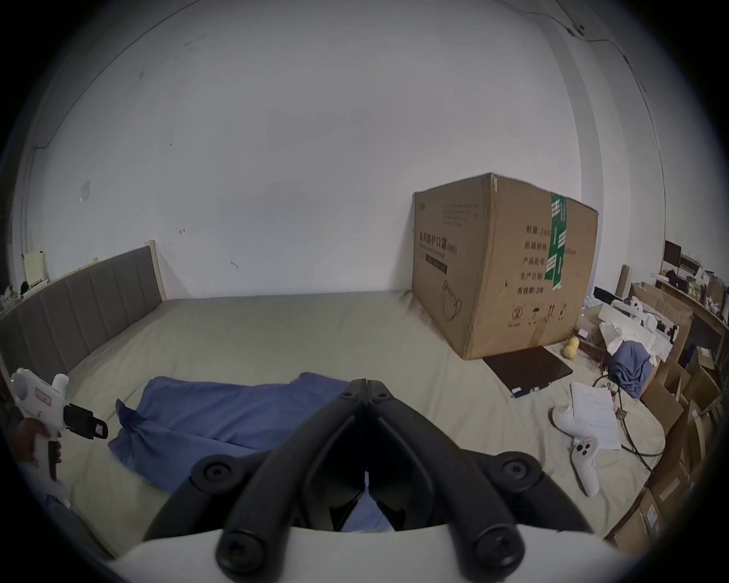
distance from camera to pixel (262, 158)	835 mm
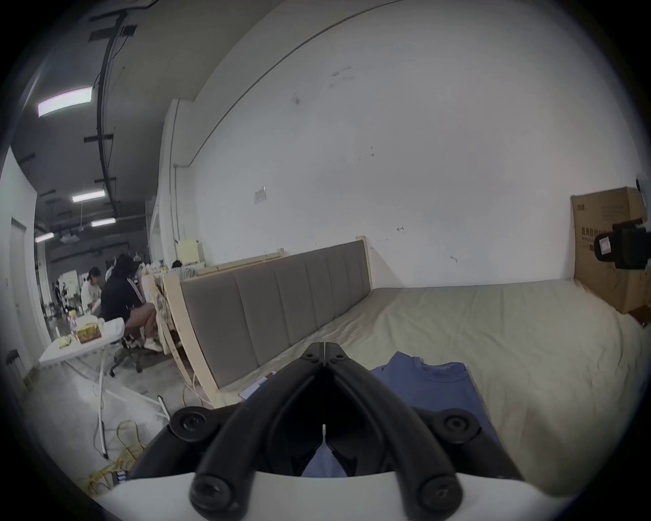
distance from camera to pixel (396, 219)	1202 mm
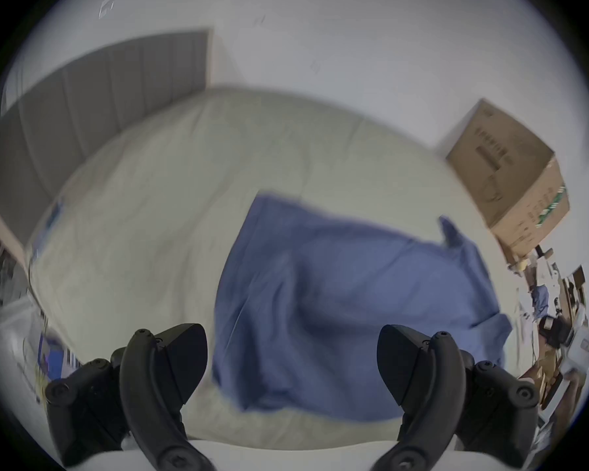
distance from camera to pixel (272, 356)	175 mm
